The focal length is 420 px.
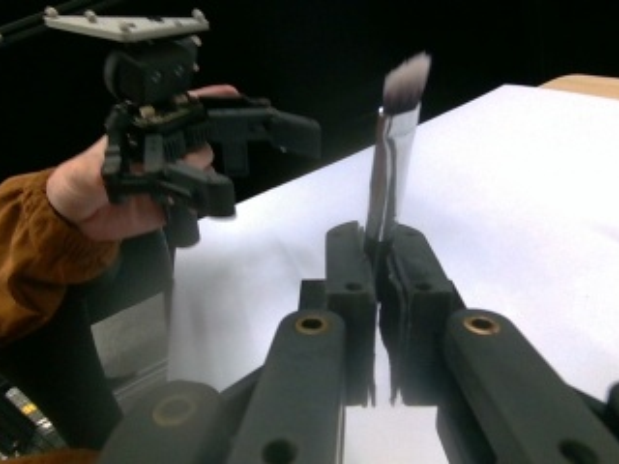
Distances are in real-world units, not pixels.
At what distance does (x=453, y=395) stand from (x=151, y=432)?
4.9 cm

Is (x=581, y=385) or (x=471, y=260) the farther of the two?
(x=471, y=260)

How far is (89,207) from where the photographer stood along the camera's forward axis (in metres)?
0.305

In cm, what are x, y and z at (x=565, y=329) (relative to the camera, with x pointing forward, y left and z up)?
(22.4, -14.2, -5.4)

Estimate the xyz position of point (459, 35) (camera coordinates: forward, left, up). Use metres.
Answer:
(0.934, -0.342, 0.448)

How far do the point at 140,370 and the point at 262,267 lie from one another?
1.231 meters

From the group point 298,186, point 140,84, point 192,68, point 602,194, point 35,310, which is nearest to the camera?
point 140,84

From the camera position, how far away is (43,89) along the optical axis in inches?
38.67

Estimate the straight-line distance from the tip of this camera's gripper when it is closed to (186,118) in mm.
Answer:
207

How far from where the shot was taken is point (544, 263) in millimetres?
270

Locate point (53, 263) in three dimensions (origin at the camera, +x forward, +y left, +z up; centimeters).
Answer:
(32.7, 19.3, -2.4)

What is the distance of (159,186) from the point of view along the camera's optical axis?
0.739ft

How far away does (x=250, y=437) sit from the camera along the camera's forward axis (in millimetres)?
49

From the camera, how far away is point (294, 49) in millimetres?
877

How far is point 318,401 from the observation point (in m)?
0.054

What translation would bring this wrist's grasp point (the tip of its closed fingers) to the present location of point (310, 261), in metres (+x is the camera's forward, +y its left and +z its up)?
(0.263, 0.014, -0.020)

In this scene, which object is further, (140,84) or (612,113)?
(612,113)

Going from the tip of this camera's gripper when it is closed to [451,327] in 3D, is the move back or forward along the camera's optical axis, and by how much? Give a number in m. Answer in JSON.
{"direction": "back", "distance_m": 0.042}

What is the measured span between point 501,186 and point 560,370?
0.199 meters

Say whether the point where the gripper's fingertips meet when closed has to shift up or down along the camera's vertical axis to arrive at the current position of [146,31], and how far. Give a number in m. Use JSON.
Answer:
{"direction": "up", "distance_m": 0.120}

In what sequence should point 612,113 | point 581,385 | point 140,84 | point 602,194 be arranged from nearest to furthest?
point 581,385 → point 140,84 → point 602,194 → point 612,113

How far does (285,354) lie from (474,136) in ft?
1.530

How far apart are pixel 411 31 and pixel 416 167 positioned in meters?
0.595

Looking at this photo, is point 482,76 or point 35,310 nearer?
point 35,310

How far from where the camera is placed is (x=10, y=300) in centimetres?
33.5

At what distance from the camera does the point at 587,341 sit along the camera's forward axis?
0.214 metres

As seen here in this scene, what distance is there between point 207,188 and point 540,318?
7.86 inches
